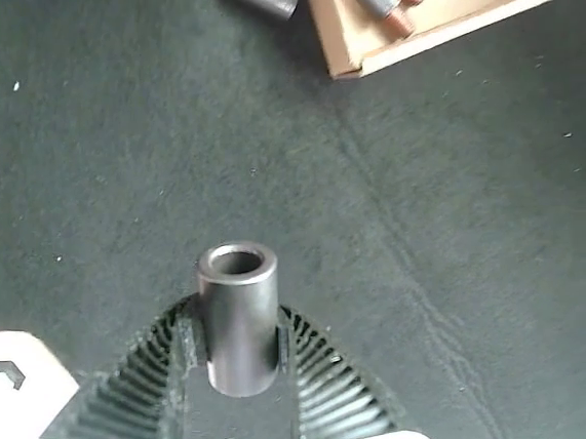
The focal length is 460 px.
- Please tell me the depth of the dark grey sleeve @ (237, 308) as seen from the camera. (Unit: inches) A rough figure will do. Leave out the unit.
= 4
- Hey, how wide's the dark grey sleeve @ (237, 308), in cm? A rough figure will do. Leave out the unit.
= 2
